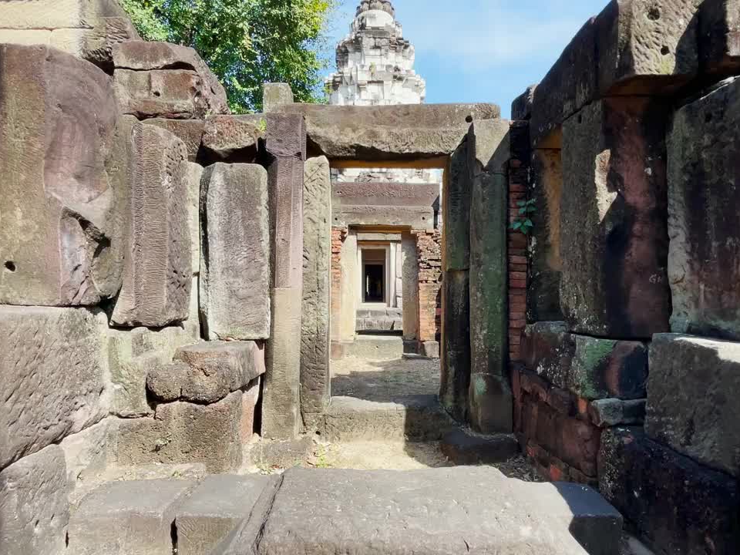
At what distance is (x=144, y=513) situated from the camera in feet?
7.04

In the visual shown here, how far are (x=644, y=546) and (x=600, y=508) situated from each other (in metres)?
0.33

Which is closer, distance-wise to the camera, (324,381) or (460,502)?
(460,502)

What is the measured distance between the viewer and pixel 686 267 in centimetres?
245

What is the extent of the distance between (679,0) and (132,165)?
3220 millimetres

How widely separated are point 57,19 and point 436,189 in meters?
8.24

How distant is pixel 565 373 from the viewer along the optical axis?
3205 mm

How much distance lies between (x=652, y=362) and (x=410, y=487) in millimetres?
1307

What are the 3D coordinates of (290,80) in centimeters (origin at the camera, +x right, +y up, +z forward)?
(-199, 494, 1263)

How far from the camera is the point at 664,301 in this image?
280 cm

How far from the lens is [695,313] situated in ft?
7.70

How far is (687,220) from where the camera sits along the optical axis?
2436mm

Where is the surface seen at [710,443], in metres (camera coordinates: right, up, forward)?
(1.31, -0.64, 1.91)

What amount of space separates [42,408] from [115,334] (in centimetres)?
111

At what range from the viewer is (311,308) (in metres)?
4.67

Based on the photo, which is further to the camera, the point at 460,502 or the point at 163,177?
the point at 163,177

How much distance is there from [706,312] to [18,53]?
10.7 ft

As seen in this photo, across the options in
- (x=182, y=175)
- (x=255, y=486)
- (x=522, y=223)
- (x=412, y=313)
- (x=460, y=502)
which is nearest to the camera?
(x=460, y=502)

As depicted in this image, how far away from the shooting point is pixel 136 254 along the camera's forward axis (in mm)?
3149

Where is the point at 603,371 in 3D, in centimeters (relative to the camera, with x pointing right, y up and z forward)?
(133, -54, 283)

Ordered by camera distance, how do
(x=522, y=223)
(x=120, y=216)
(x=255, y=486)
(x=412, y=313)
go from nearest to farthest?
1. (x=255, y=486)
2. (x=120, y=216)
3. (x=522, y=223)
4. (x=412, y=313)

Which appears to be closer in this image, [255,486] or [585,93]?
[255,486]

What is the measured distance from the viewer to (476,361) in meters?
4.47
